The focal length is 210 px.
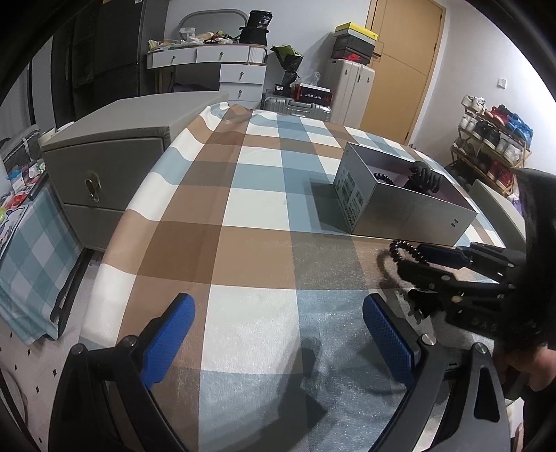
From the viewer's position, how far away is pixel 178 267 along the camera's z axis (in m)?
0.15

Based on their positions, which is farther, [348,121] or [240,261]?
[348,121]

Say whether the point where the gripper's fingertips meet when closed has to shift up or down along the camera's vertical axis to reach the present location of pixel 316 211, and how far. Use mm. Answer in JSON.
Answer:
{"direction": "up", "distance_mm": 64}

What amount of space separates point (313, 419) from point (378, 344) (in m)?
0.07

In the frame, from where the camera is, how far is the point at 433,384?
0.04m

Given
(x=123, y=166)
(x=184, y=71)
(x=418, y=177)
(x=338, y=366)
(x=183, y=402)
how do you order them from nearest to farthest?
1. (x=183, y=402)
2. (x=338, y=366)
3. (x=418, y=177)
4. (x=123, y=166)
5. (x=184, y=71)

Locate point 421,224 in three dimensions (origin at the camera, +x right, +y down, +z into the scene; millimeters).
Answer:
(160, -15, 202)

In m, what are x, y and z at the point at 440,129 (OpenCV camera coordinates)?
(1.718, -1.155, 1.570)

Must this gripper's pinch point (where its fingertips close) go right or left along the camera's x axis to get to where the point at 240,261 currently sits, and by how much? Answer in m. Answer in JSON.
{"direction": "left", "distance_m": 0.030}

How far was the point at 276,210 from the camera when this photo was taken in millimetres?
221

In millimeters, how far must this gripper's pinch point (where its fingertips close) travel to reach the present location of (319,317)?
40

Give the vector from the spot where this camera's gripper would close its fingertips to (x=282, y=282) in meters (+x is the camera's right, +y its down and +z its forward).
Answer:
(0.003, 0.000, 0.032)

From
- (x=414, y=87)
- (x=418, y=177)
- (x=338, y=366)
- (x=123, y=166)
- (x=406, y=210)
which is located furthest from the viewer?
(x=414, y=87)

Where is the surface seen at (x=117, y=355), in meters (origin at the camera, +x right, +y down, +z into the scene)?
(-0.059, 0.043, 0.053)

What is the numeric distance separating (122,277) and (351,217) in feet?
0.73

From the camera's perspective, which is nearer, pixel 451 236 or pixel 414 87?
pixel 451 236

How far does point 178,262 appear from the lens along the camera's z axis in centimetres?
15.8

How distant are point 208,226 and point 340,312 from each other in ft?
0.45

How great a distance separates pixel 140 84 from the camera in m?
1.12

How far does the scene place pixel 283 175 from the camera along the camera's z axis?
0.895 ft

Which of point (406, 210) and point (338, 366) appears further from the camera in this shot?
point (406, 210)

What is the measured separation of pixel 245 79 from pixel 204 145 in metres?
1.41

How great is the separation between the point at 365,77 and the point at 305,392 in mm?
1835

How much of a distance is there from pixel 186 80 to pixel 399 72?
2.16 m

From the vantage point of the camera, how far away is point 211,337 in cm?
12.3

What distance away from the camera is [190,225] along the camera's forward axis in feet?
0.62

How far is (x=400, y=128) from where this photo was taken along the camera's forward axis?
195.2 centimetres
